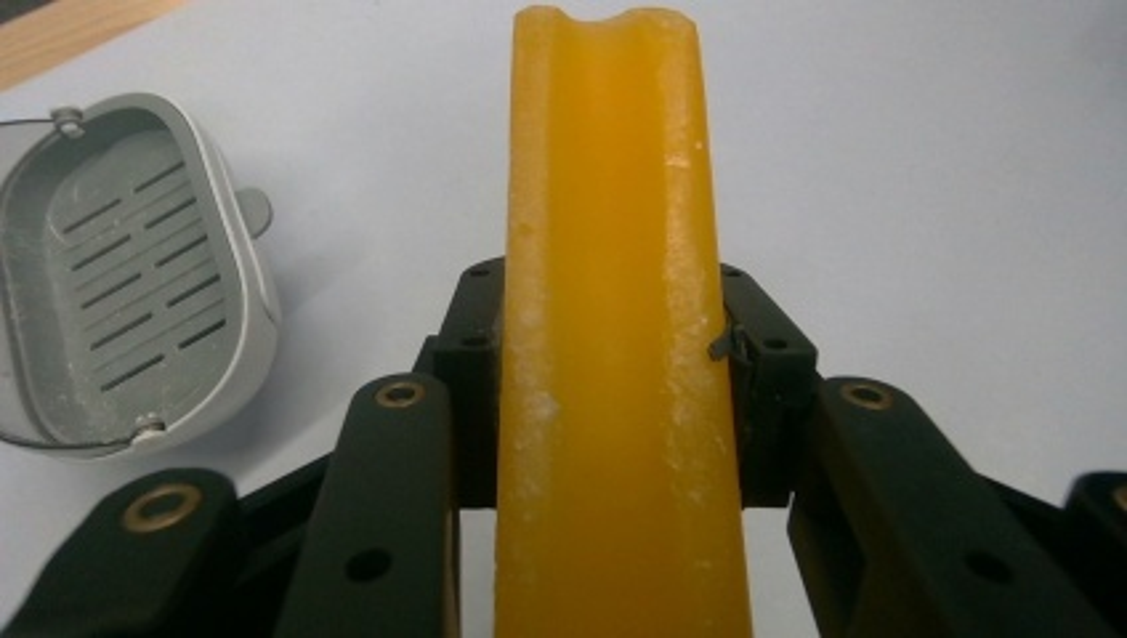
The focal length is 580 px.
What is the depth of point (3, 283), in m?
0.196
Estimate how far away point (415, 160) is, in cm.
26.2
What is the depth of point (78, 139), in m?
0.209
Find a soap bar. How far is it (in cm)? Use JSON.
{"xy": [620, 535], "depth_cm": 7.3}
